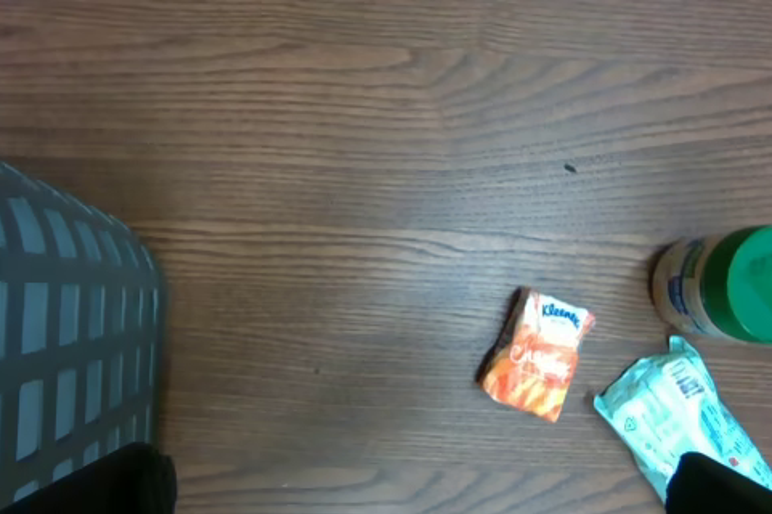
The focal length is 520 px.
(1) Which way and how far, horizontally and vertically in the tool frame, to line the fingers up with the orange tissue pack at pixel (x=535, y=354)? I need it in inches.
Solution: right by 2.9 inches and down by 4.2 inches
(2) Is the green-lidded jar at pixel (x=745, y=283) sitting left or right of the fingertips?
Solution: right
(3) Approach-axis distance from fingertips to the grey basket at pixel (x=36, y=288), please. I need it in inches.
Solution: 4.0 inches
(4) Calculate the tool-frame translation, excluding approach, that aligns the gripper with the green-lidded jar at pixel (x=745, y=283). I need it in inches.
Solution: right by 6.9 inches and down by 1.8 inches
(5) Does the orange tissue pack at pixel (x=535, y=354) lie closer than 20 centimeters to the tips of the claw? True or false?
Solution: false
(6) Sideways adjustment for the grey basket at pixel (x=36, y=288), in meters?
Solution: left by 0.142 meters
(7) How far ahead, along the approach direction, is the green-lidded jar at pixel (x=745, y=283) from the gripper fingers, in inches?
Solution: 7.1 inches
